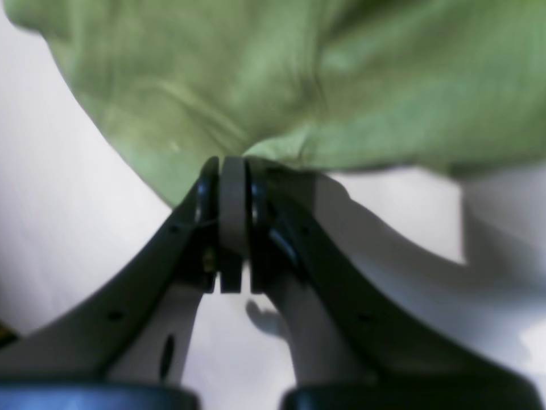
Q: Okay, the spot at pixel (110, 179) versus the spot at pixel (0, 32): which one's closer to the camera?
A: The spot at pixel (110, 179).
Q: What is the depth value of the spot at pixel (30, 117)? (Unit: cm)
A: 25.6 centimeters.
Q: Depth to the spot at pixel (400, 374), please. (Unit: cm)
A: 4.8 centimeters.
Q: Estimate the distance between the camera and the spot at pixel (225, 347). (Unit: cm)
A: 17.3 centimeters.
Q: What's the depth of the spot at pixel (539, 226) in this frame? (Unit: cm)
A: 9.1 centimeters.
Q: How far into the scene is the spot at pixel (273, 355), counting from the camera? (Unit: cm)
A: 15.4 centimeters.
